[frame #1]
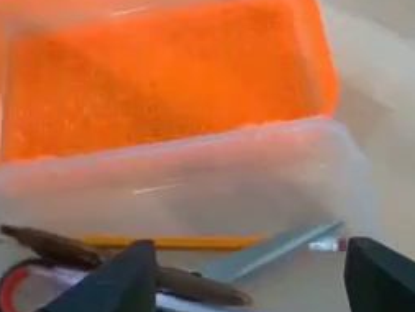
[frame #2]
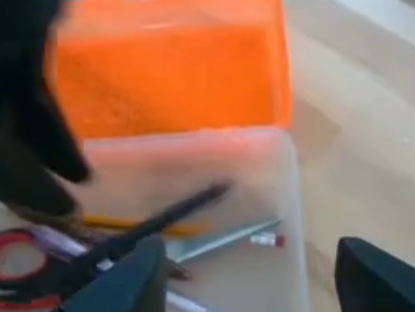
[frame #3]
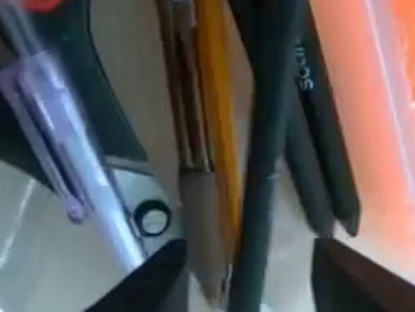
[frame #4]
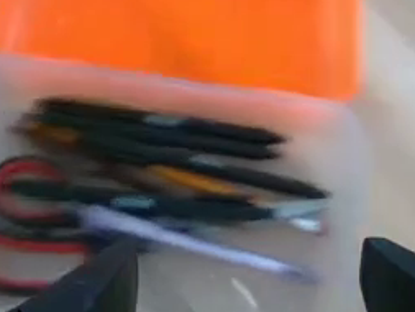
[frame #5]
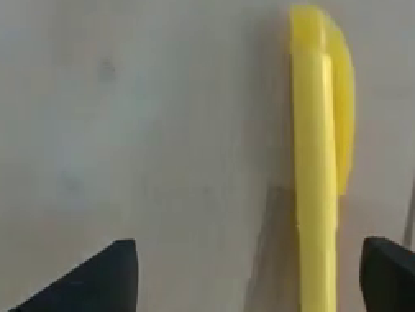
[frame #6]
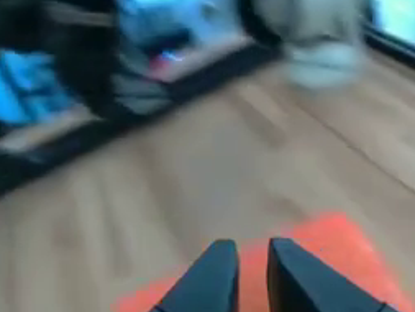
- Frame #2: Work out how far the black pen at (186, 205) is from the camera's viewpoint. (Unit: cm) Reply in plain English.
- Its depth is about 33.7 cm.
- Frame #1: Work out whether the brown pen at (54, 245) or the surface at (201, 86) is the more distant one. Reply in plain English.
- The more distant is the surface at (201, 86).
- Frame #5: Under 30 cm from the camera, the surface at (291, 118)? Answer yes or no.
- Yes.
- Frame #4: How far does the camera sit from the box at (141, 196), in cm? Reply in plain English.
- Close to 28.7 cm.
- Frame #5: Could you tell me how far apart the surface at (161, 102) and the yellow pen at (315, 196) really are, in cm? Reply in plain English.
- Estimated: 4.9 cm.
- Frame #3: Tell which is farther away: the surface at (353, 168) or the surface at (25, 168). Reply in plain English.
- The surface at (353, 168) is the farther one.
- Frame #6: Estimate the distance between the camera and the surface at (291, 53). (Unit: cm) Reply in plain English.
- I'd estimate 73.9 cm.
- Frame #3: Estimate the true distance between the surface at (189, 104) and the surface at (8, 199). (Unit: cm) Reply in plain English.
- Estimated: 5.4 cm.
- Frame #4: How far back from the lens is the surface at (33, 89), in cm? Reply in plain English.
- About 29.8 cm from the camera.
